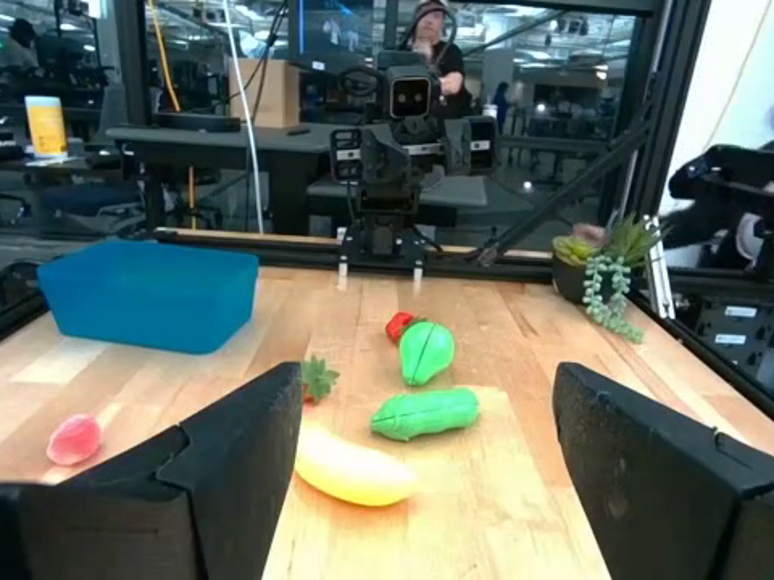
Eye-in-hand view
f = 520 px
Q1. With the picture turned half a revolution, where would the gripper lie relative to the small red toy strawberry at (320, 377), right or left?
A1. Left

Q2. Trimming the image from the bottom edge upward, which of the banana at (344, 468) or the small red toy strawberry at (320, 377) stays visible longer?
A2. The small red toy strawberry

